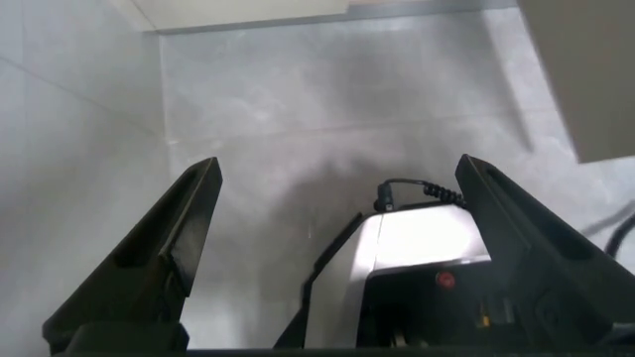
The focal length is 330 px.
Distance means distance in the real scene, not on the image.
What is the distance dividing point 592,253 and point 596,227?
976 mm

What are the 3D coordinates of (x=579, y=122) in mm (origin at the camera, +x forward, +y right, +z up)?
(622, 516, 119)

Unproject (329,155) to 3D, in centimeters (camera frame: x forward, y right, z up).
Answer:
(78.1, 3.2, 6.7)

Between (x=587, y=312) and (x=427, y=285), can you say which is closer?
(x=587, y=312)

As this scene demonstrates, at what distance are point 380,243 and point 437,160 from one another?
379 mm

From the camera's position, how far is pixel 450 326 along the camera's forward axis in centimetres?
49.7

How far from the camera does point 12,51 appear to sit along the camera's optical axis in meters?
0.356

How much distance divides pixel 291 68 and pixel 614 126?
0.660 meters

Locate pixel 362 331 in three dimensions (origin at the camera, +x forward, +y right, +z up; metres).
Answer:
(0.515, 0.074, -0.239)

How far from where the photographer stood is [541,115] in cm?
82.1

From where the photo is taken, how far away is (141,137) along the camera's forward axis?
0.633 meters

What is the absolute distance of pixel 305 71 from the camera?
2.602ft

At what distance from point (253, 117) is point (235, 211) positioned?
22.9cm

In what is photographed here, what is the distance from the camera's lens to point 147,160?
64.6cm

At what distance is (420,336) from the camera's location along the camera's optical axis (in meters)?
0.500

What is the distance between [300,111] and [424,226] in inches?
16.49

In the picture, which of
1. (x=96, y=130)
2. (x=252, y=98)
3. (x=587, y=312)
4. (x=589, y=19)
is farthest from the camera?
(x=252, y=98)

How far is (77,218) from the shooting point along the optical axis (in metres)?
0.428

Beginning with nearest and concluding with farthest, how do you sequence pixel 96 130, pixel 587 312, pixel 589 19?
pixel 587 312 < pixel 96 130 < pixel 589 19

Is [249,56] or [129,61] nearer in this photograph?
[129,61]

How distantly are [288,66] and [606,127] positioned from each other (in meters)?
0.661

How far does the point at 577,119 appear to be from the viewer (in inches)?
24.63

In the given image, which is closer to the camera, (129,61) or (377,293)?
(377,293)
